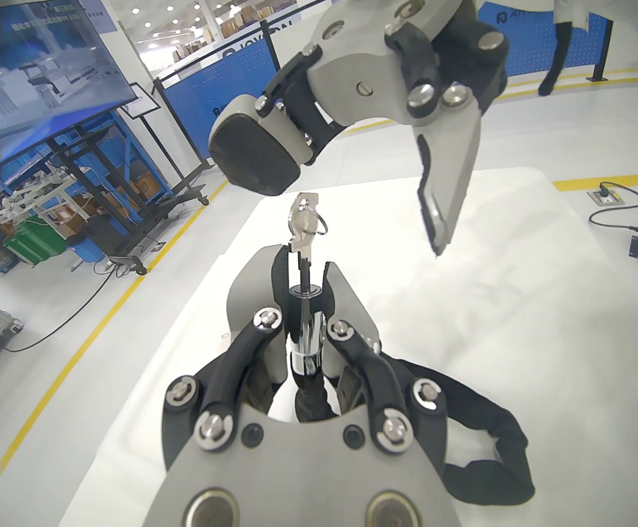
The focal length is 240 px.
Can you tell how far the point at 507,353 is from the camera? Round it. Around 9 in.
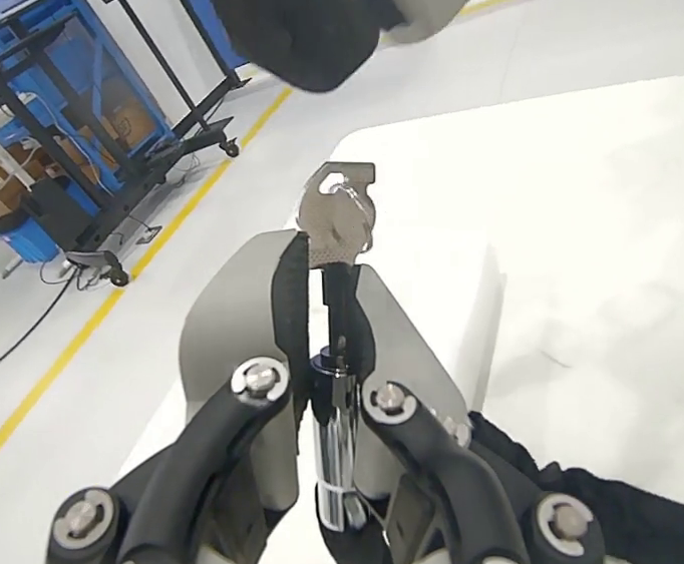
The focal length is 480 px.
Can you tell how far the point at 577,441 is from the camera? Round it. Around 10 in.
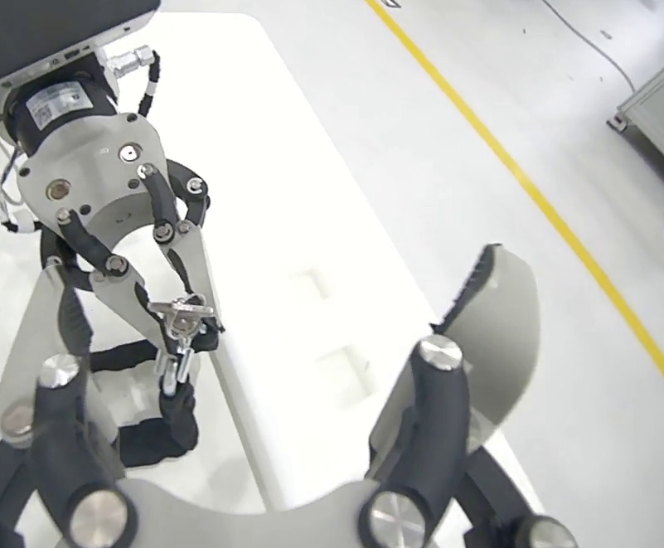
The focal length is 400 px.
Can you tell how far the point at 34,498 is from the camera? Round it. Around 10 in.
